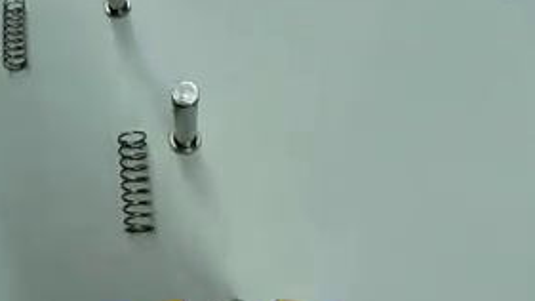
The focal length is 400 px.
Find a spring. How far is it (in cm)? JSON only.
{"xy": [132, 143], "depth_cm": 21.5}
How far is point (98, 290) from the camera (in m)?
0.18
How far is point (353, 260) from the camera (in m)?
0.20
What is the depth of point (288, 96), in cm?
23.7
